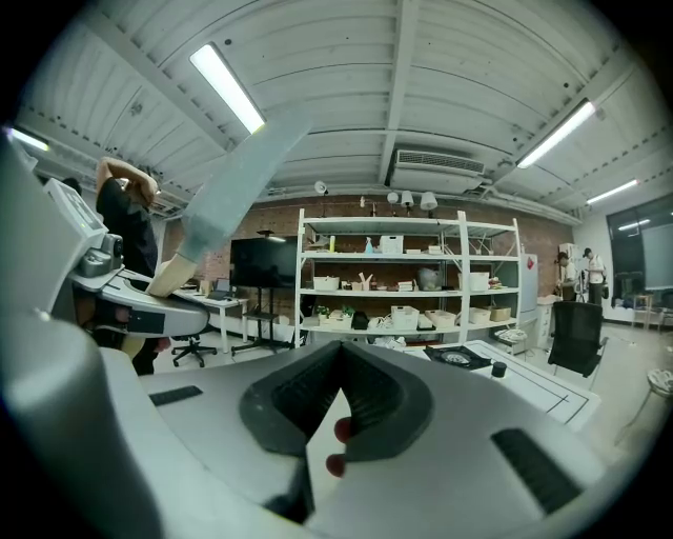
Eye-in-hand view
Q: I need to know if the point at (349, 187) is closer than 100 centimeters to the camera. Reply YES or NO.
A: NO
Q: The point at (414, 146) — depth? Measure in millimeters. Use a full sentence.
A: Along the camera's viewing axis, the point at (414, 146) is 1742 millimeters out.
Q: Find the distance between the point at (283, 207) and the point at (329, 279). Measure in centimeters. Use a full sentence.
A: A string stretched from the point at (283, 207) to the point at (329, 279) would measure 175.9 centimeters.
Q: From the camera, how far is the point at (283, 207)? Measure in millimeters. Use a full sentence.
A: The depth of the point at (283, 207) is 2668 millimeters.
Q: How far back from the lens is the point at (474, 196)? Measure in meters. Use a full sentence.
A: The distance from the camera to the point at (474, 196) is 2.137 meters.
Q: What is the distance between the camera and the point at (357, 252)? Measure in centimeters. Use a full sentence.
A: The distance from the camera to the point at (357, 252) is 245.2 centimeters.
